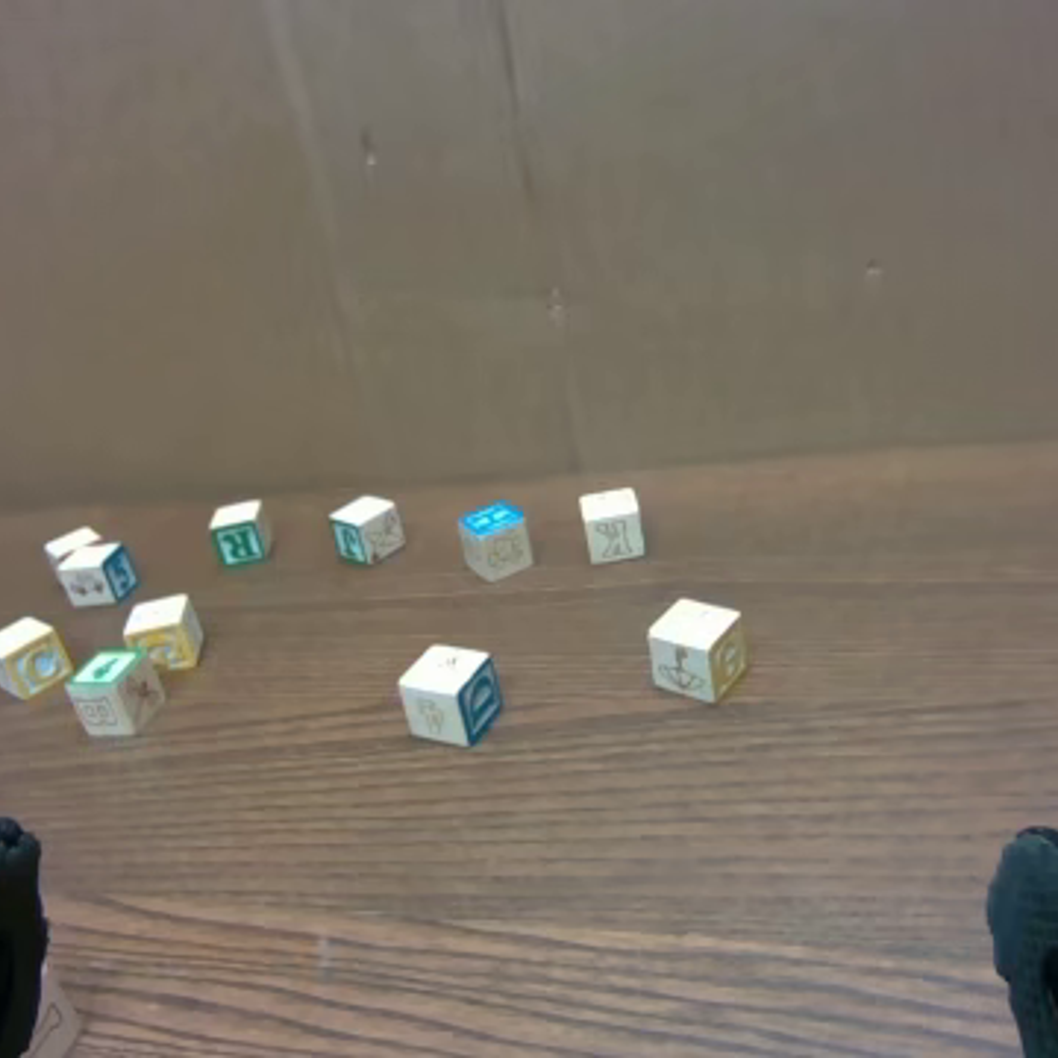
Operator: How broad is the white cube @ [700, 648]? Give it in inches.
Robot: It's about 1.6 inches across.
Operator: How far away does the white cube @ [700, 648] sit from the point where this was shot? Give it in inches.
Robot: Estimated at 15.5 inches.
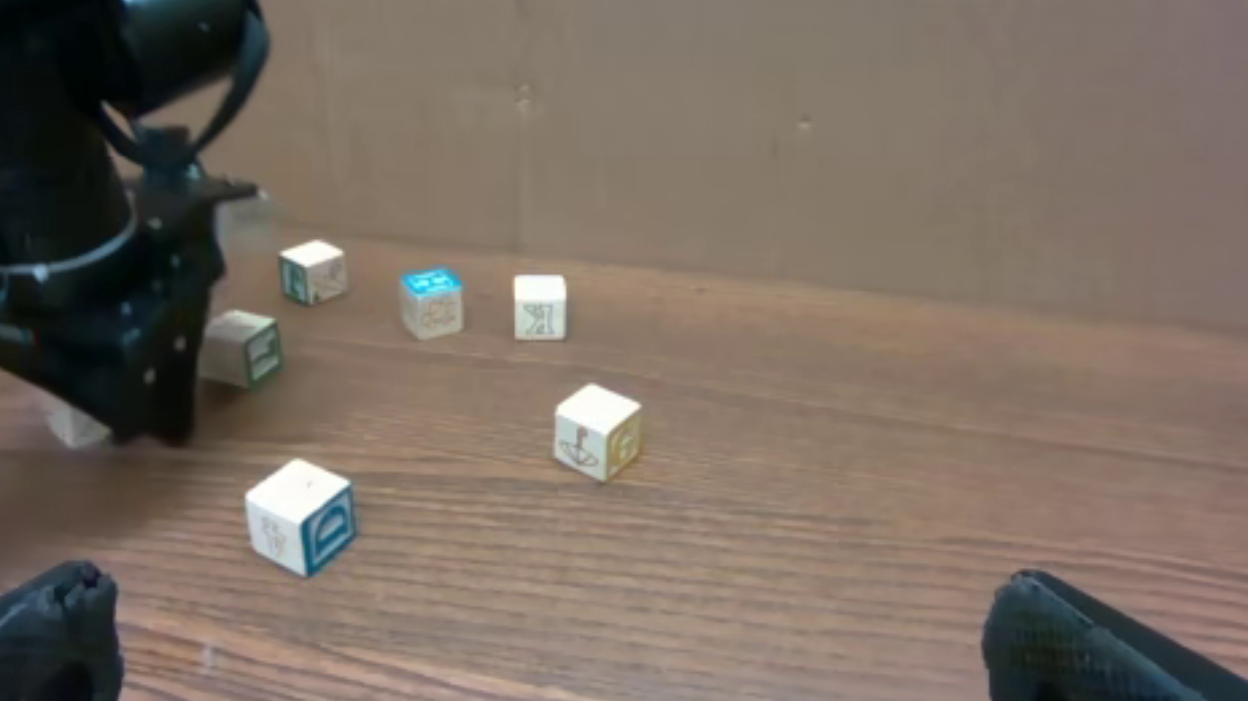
Operator: How broad is the block @ [300, 513]? Give it in inches.
Robot: It's about 1.7 inches across.
Operator: How far away does the block @ [300, 513] sit from the point where this was shot? Give it in inches.
Robot: Estimated at 13.4 inches.
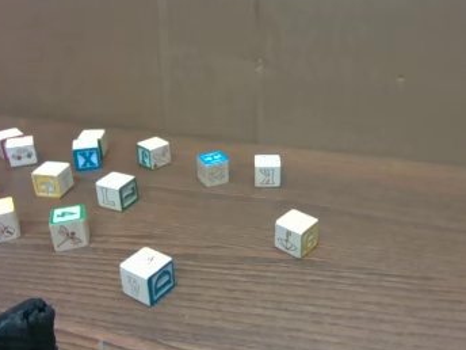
Operator: How far away does the pale cube @ [53, 174] sit from the point where this was shot? Give it in inches.
Robot: Estimated at 19.1 inches.
